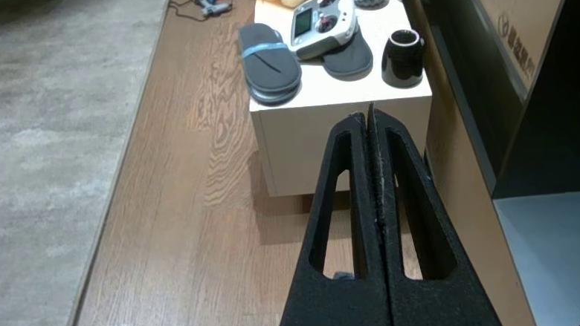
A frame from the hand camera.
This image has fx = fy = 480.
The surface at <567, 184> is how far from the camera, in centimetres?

78.4 cm

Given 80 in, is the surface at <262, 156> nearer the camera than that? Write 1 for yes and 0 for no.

1

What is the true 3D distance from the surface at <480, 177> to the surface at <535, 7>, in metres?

0.347 m

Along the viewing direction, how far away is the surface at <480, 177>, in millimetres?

873 mm

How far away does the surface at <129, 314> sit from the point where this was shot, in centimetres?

113.8 cm

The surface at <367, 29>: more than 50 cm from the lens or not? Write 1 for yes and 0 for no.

1

